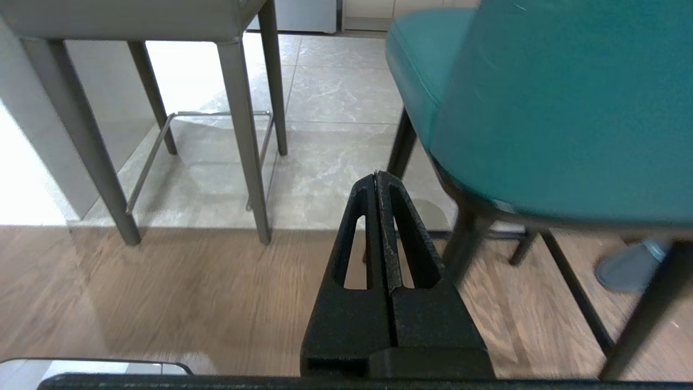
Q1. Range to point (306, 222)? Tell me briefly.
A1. The z-distance from the camera to point (306, 222) is 105.2 cm.

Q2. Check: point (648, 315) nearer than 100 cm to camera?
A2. Yes.

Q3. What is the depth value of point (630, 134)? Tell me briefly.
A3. The camera is separated from point (630, 134) by 21.9 cm.

